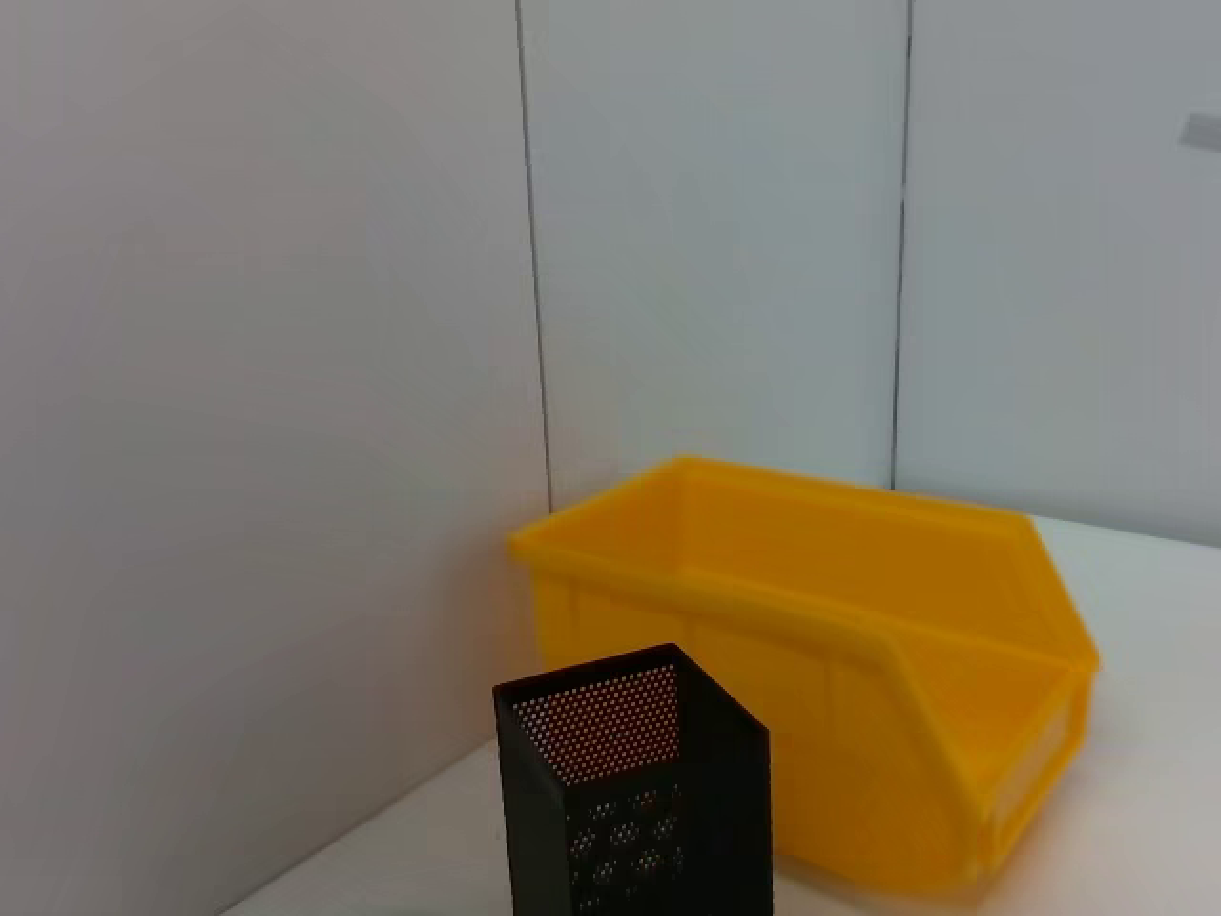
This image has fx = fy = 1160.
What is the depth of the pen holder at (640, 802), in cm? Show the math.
Actual size ≈ 9.2 cm
Opposite edges: (500, 779), (769, 779)
Apparent size = 769 − 500 = 269 px
Depth = focal length × actual size / apparent size = 1160 × 9.2 / 269 = 39.7 cm
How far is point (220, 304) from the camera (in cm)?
42.5
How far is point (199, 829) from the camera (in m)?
0.46
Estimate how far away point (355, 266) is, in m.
0.47
